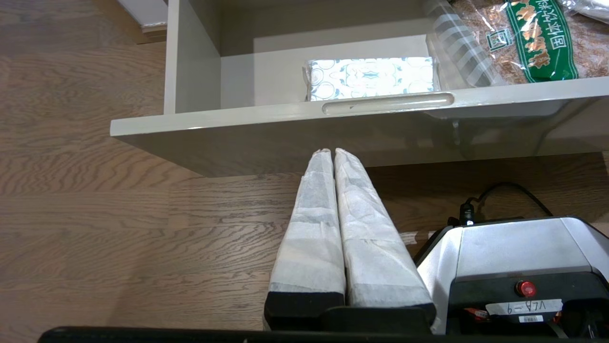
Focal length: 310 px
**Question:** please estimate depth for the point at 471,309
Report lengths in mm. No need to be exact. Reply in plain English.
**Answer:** About 587 mm.

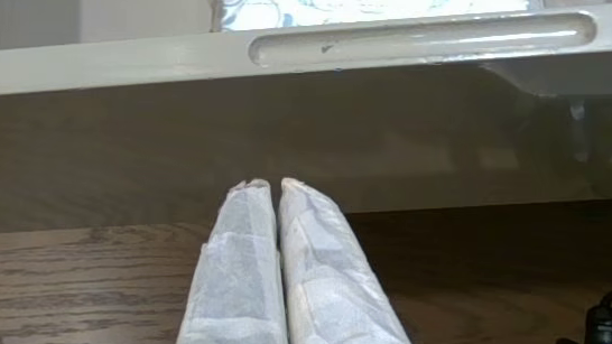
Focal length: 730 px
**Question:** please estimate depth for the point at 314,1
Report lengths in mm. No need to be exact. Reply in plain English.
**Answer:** About 477 mm.

